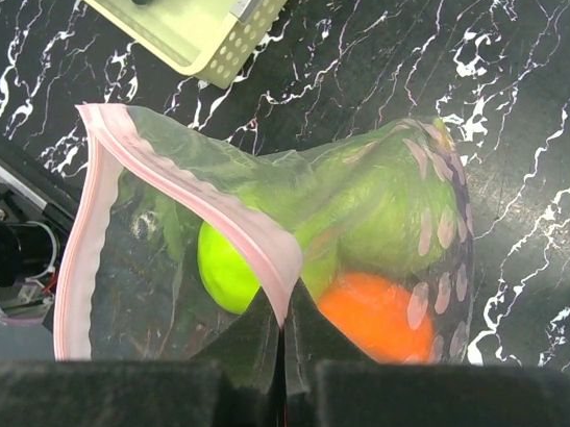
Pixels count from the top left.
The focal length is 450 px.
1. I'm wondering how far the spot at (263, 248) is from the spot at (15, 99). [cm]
56.2
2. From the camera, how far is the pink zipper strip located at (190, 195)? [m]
0.121
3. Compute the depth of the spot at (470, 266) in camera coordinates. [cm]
39.0
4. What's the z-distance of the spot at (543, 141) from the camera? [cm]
38.3
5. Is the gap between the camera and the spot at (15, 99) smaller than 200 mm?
no
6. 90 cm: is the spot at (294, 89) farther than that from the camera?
no
